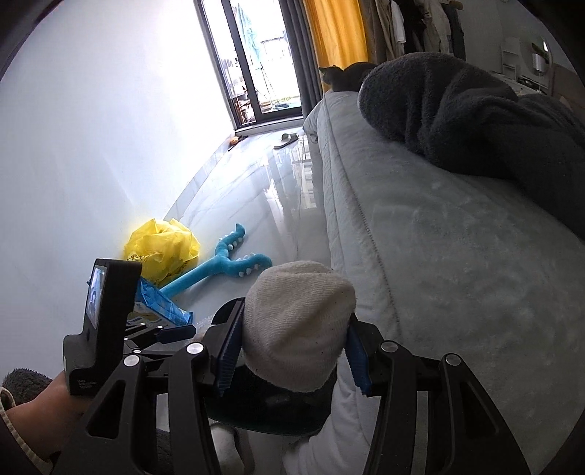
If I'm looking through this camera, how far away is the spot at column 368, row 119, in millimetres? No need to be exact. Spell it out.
Three hundred fifty-eight millimetres.
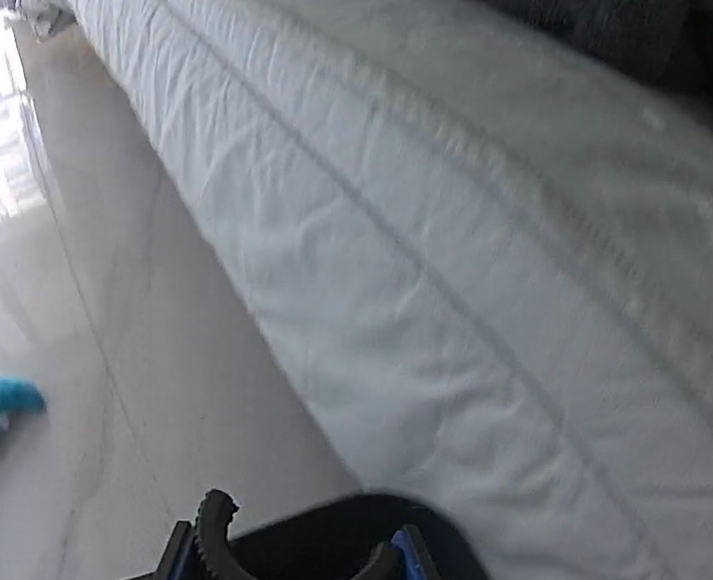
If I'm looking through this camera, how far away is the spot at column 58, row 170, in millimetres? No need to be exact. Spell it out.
Seven hundred eighty-two millimetres.
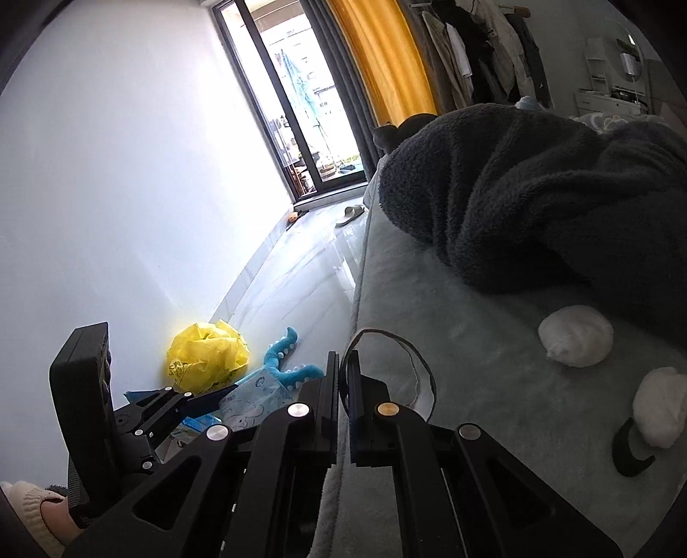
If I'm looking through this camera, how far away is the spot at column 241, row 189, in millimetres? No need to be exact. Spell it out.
One thousand five hundred fifty-nine millimetres.
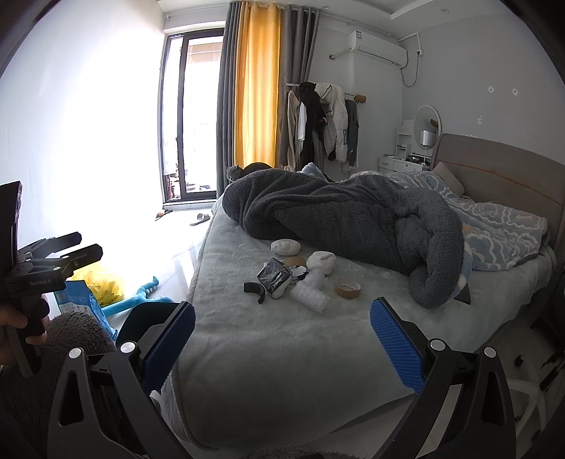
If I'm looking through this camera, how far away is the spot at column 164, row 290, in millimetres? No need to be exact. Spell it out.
One thousand fifty-one millimetres.
